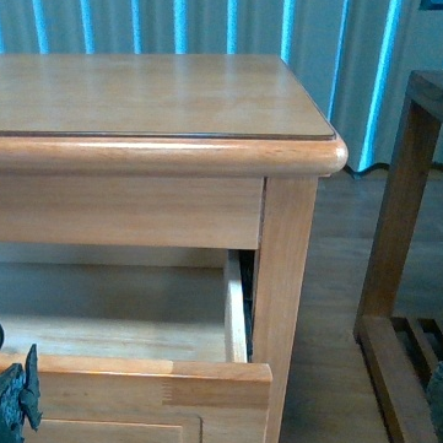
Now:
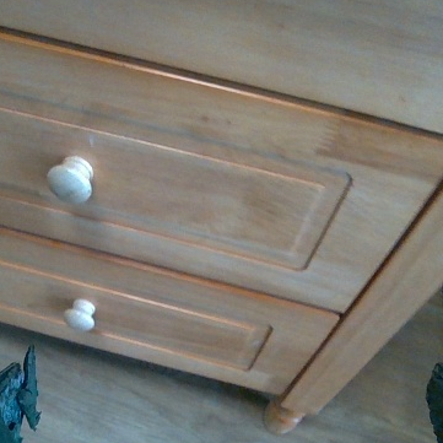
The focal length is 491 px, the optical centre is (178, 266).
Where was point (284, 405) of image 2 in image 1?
out of view
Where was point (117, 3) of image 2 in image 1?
[48, 217]
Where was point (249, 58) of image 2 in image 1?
[124, 231]
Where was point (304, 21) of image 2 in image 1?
[145, 208]
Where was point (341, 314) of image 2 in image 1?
hidden
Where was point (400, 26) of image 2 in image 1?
[192, 201]
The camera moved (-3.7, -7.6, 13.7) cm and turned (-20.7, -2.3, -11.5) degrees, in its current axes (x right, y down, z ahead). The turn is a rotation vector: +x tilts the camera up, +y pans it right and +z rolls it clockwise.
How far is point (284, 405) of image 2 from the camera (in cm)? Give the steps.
Same point in image 1: out of view, so can't triangulate
Depth by eye ≈ 46.1 cm
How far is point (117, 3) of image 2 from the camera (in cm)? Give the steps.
Same point in image 1: (48, 217)
Lens distortion: small
Corrected for the turn = (48, 217) rotated by (20.7, 2.3, 11.5) degrees = (88, -2)
Parallax in x = 88 - 117 = -29 px
Pixels from centre = 88 - 178 = -90 px
Depth = (focal length × move right - pixels from centre × move ahead) / parallax = (491 × (-3.7) - (-90) × 13.7) / (-29) = (-1816.7 - (-1233)) / (-29) = -583.7 / (-29) = 20.1 cm
